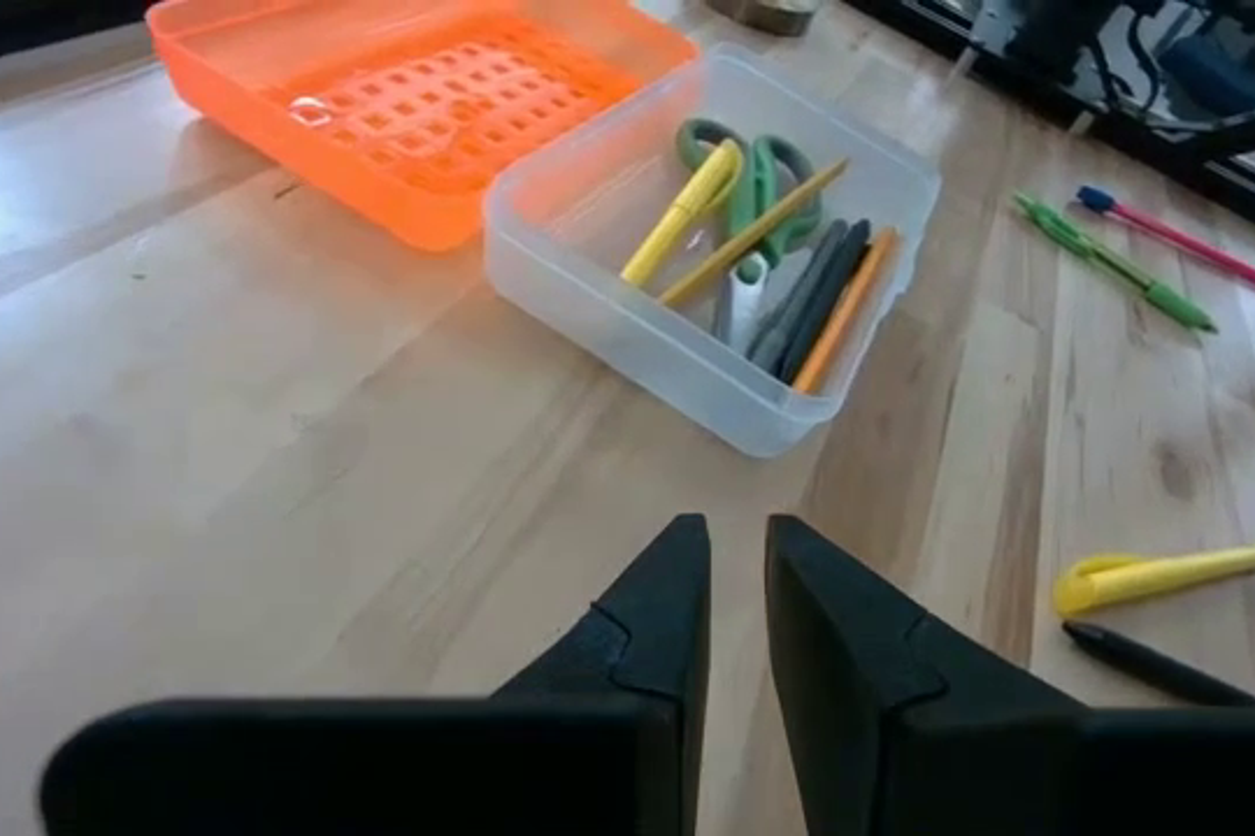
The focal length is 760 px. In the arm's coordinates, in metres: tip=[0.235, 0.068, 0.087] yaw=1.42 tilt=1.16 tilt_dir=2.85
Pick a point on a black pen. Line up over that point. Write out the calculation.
Black pen: pixel (1102, 642)
Spot straight below the gripper: (597, 783)
Error right in the picture ≈ 0.166 m
Error up in the picture ≈ 0.061 m
Picture right, in the arm's axes = (cos(yaw), sin(yaw)) = (cos(1.42), sin(1.42)) = (0.150, 0.989)
Picture up, in the arm's axes = (-sin(yaw), cos(yaw)) = (-0.989, 0.150)
Move = error right × picture right + error up × picture up = 0.166 × (0.150, 0.989) + 0.061 × (-0.989, 0.150) = (-0.035, 0.173) m
Target = tip + move = (0.235, 0.068) + (-0.035, 0.173) = (0.200, 0.241) m
Distance to move = √((-0.035)² + 0.173²) = 0.177 m
Already lined up (within 0.02 m)? 0.177 ≥ 0.02, so no
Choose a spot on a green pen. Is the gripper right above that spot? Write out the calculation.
Green pen: pixel (1060, 231)
Spot straight below the gripper: (597, 783)
Error right in the picture ≈ 0.263 m
Error up in the picture ≈ 0.348 m
Picture right, in the arm's axes = (cos(yaw), sin(yaw)) = (cos(1.42), sin(1.42)) = (0.150, 0.989)
Picture up, in the arm's axes = (-sin(yaw), cos(yaw)) = (-0.989, 0.150)
Move = error right × picture right + error up × picture up = 0.263 × (0.150, 0.989) + 0.348 × (-0.989, 0.150) = (-0.305, 0.312) m
Target = tip + move = (0.235, 0.068) + (-0.305, 0.312) = (-0.070, 0.380) m
Distance to move = √((-0.305)² + 0.312²) = 0.436 m
Lined up (within 0.02 m)? 0.436 ≥ 0.02, so no
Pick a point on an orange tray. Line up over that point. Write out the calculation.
Orange tray: pixel (396, 96)
Spot straight below the gripper: (597, 783)
Error right in the picture ≈ -0.112 m
Error up in the picture ≈ 0.258 m
Picture right, in the arm's axes = (cos(yaw), sin(yaw)) = (cos(1.42), sin(1.42)) = (0.150, 0.989)
Picture up, in the arm's axes = (-sin(yaw), cos(yaw)) = (-0.989, 0.150)
Move = error right × picture right + error up × picture up = -0.112 × (0.150, 0.989) + 0.258 × (-0.989, 0.150) = (-0.272, -0.072) m
Target = tip + move = (0.235, 0.068) + (-0.272, -0.072) = (-0.037, -0.004) m
Distance to move = √((-0.272)² + (-0.072)²) = 0.281 m
Already lined up (within 0.02 m)? 0.281 ≥ 0.02, so no
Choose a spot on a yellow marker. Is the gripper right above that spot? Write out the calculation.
Yellow marker: pixel (1114, 579)
Spot straight below the gripper: (597, 783)
Error right in the picture ≈ 0.177 m
Error up in the picture ≈ 0.084 m
Picture right, in the arm's axes = (cos(yaw), sin(yaw)) = (cos(1.42), sin(1.42)) = (0.150, 0.989)
Picture up, in the arm's axes = (-sin(yaw), cos(yaw)) = (-0.989, 0.150)
Move = error right × picture right + error up × picture up = 0.177 × (0.150, 0.989) + 0.084 × (-0.989, 0.150) = (-0.057, 0.188) m
Target = tip + move = (0.235, 0.068) + (-0.057, 0.188) = (0.178, 0.256) m
Distance to move = √((-0.057)² + 0.188²) = 0.196 m
Lined up (within 0.02 m)? 0.196 ≥ 0.02, so no
